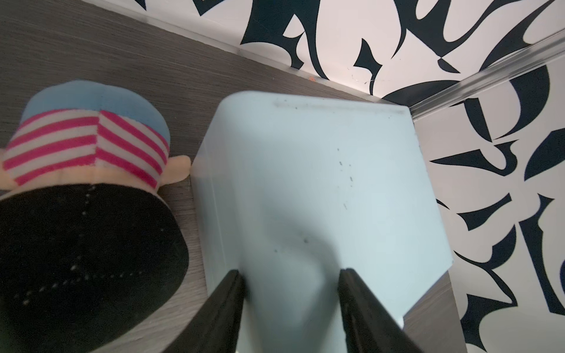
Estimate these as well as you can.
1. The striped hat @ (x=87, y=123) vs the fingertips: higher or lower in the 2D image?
higher
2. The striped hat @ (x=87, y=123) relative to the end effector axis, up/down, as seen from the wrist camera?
up 55mm
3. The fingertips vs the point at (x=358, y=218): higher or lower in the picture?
lower
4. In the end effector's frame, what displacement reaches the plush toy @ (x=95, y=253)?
left 99mm; up 6mm; forward 11mm
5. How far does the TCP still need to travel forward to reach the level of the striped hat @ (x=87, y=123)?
68mm
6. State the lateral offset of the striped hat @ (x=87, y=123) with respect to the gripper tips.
left 132mm
